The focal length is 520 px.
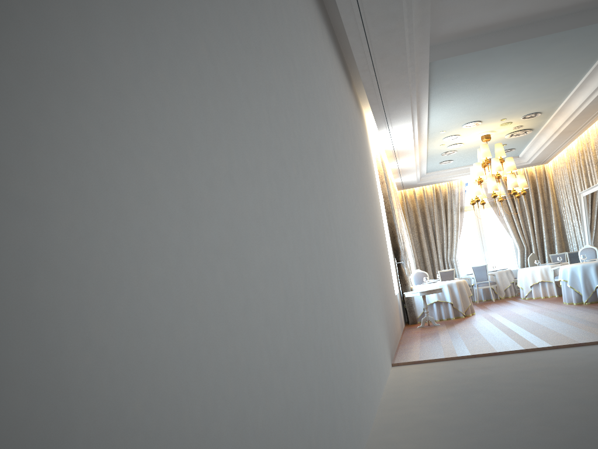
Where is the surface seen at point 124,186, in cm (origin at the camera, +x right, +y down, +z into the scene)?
(-40, -9, 119)

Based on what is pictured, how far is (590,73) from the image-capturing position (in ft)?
31.1

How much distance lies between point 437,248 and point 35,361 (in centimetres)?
1763

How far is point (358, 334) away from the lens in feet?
14.5

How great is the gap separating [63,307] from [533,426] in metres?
3.72

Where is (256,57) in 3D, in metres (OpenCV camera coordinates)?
(-0.21, -0.84, 2.60)

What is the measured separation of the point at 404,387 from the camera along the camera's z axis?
5.57 m

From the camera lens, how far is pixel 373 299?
6104 mm

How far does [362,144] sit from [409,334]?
3.88 metres

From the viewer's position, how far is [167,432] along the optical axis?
119cm

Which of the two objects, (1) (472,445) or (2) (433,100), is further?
(2) (433,100)

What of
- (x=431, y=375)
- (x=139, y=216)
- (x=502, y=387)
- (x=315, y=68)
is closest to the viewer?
(x=139, y=216)

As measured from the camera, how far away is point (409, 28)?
638 cm

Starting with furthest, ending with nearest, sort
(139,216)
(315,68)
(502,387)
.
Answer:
(502,387), (315,68), (139,216)

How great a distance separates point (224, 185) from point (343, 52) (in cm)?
651

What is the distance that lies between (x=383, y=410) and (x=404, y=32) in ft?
14.4

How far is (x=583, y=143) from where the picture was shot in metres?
13.7

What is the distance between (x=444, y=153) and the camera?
47.5 feet

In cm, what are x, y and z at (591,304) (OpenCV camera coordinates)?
(600, 164, 1063)

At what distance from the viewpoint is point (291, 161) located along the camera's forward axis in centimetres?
297

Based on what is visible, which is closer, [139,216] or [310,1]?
[139,216]

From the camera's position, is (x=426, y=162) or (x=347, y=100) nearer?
(x=347, y=100)

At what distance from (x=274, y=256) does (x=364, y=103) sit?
8.36 m
